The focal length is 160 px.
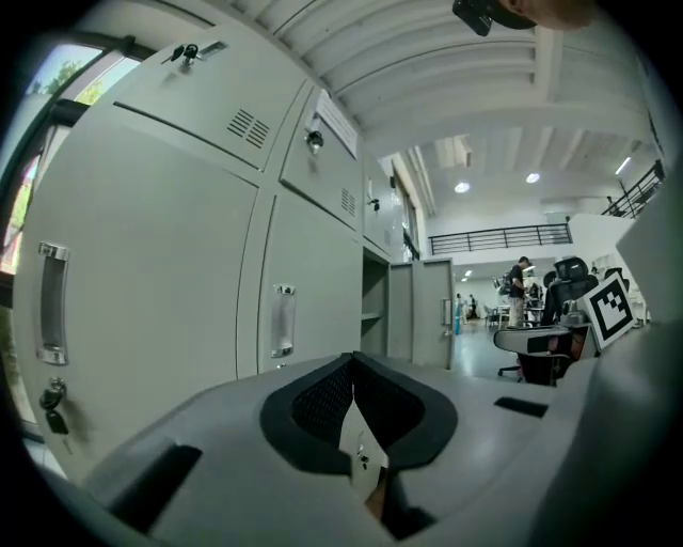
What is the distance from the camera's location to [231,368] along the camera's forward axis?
0.163 m

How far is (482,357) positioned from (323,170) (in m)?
3.055

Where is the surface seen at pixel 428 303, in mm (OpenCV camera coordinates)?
(307, 112, 558)

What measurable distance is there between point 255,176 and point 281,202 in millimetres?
58

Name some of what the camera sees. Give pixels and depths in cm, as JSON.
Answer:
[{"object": "open door", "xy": [426, 316], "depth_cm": 55.4}]

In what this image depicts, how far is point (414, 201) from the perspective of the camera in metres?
5.076

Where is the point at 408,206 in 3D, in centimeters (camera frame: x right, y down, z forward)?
(201.9, -218.0, 483.4)

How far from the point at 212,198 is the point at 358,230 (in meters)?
0.360

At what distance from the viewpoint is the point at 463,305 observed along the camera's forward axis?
459.1 cm

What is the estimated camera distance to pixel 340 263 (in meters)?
0.374

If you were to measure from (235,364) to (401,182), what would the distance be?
5.416 meters

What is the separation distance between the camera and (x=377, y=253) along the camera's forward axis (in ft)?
1.842

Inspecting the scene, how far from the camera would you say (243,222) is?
19.5cm

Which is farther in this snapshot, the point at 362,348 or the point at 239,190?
the point at 362,348

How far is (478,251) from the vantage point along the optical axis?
4.644 metres

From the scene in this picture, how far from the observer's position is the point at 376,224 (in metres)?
0.568

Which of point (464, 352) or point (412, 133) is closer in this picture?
point (412, 133)

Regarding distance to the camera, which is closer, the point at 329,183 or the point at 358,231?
the point at 329,183
